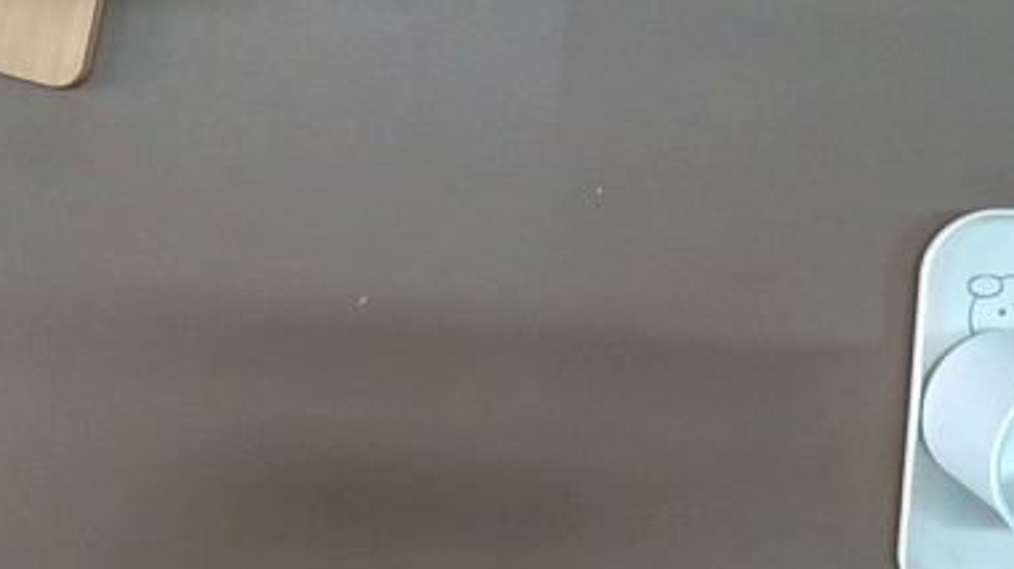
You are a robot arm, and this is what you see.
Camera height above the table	524 millimeters
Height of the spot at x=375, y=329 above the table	0 millimeters
